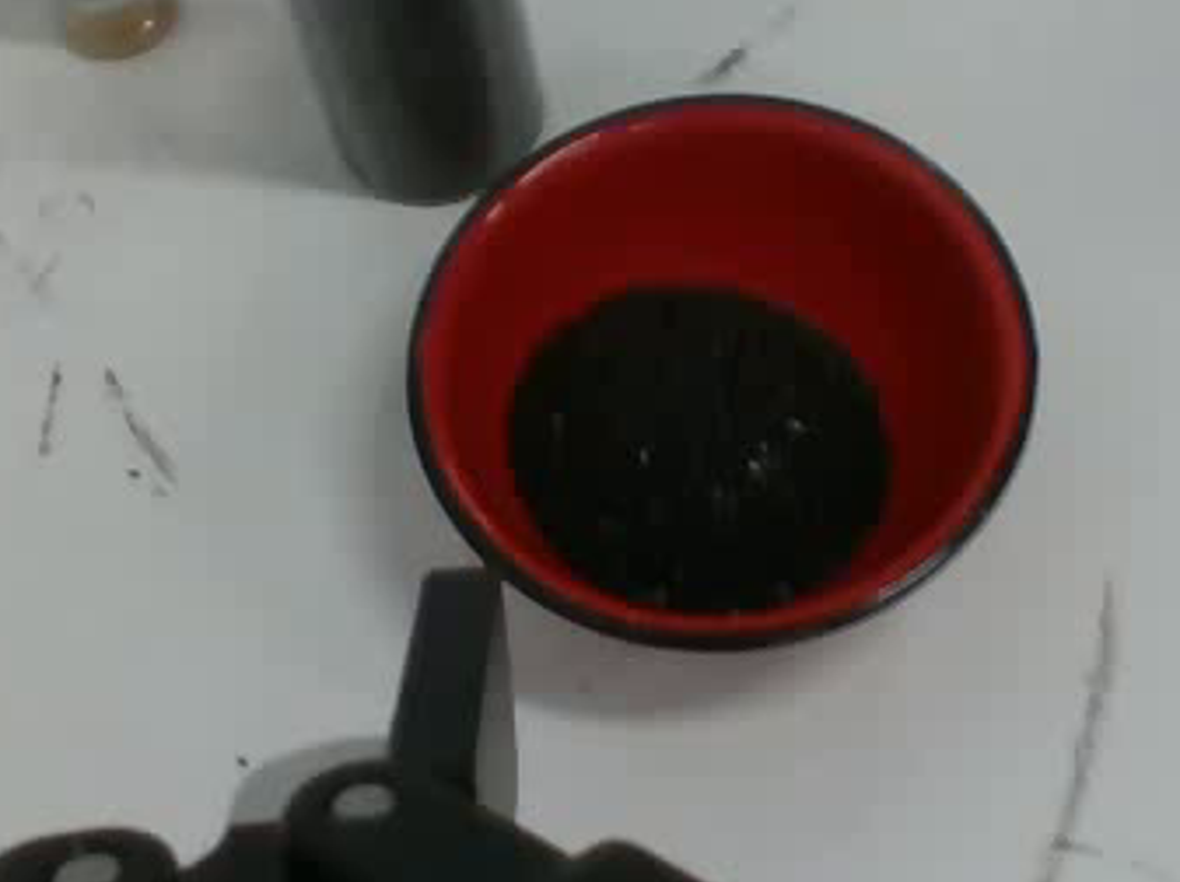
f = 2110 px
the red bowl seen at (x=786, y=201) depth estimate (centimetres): 57
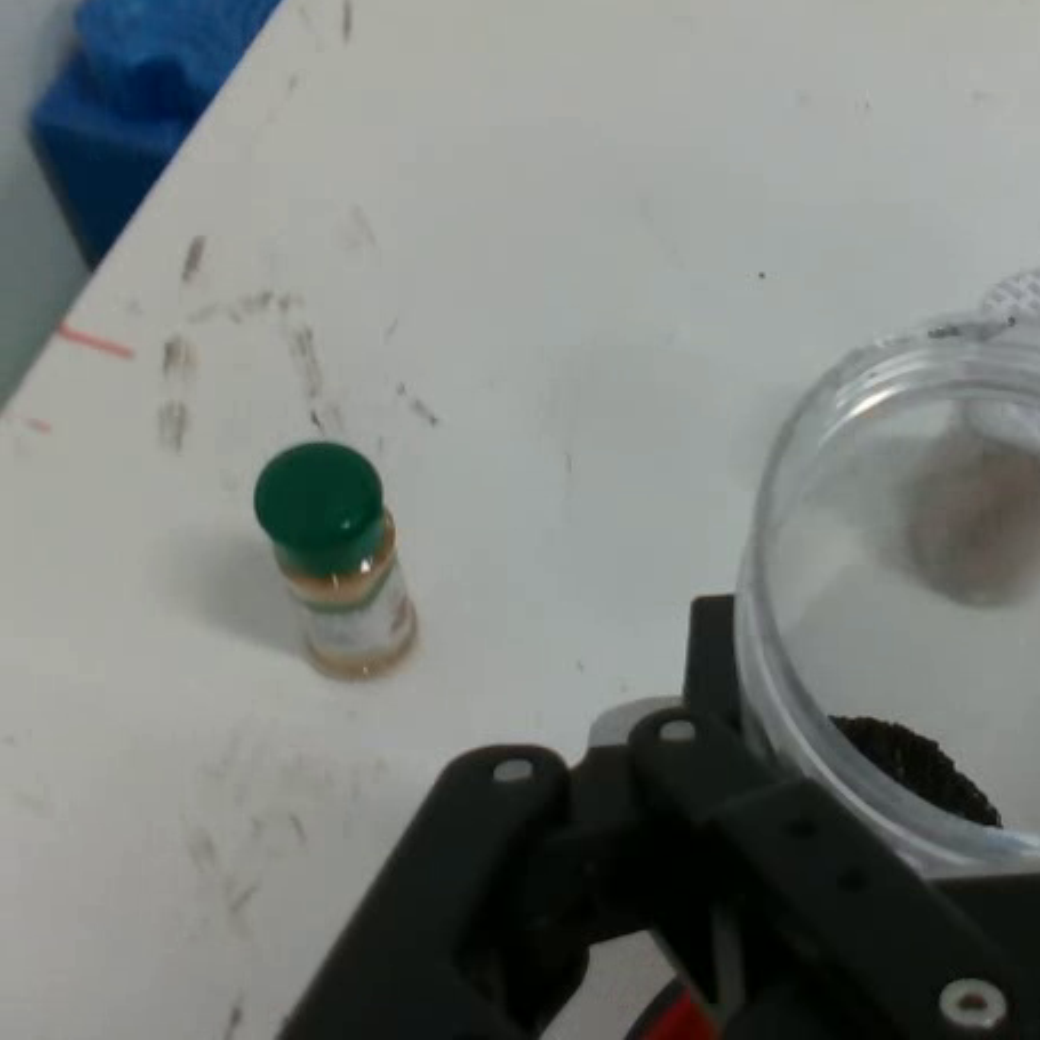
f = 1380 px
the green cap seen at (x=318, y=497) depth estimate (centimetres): 41
